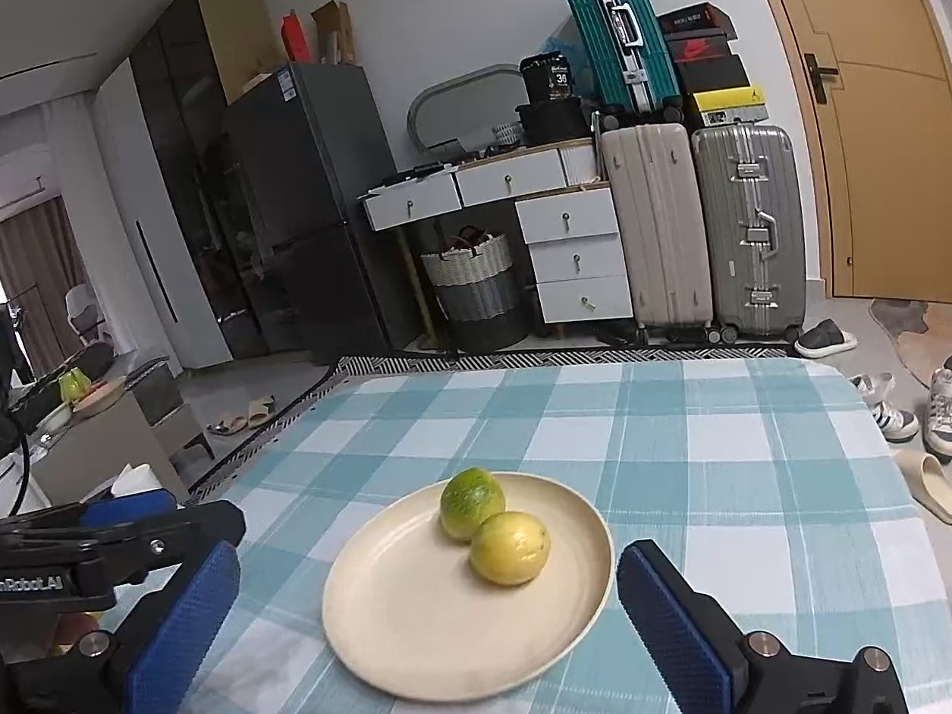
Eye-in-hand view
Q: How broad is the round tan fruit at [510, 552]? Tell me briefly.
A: Around 4.8 centimeters, I'd say.
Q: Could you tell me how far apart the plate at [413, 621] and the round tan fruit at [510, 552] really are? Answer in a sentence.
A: They're about 8.3 centimeters apart.
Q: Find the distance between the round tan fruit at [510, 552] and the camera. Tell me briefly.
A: About 27.3 centimeters.
